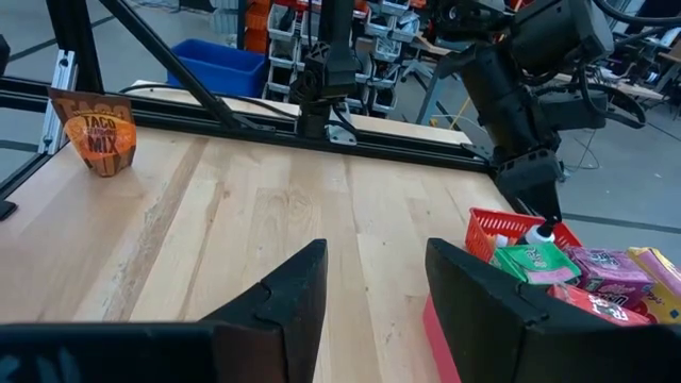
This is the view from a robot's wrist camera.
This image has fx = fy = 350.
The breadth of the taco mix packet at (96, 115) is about 8.4 centimeters.
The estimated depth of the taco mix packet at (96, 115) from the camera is 40.8 centimeters.
